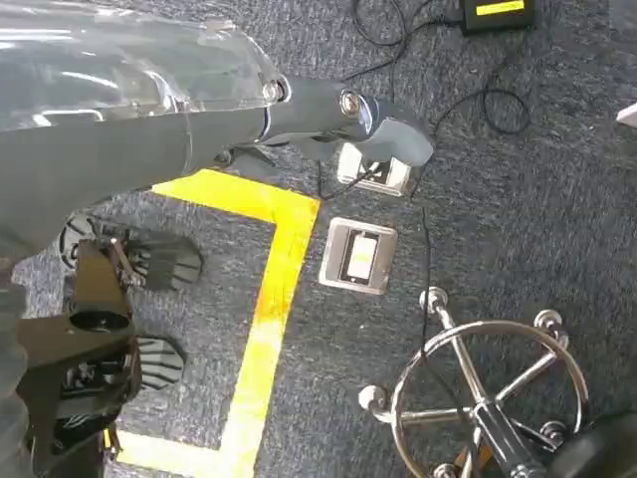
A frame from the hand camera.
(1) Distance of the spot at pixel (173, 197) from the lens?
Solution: About 73.4 centimetres
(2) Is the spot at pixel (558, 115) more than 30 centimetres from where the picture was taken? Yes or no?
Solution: Yes
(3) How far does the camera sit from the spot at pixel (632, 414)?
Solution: About 63.9 centimetres
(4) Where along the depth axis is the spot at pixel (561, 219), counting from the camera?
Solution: About 73.0 centimetres
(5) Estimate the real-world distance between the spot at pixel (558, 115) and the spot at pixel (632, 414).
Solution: About 48.4 centimetres
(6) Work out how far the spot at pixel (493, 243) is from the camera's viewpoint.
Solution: About 73.3 centimetres
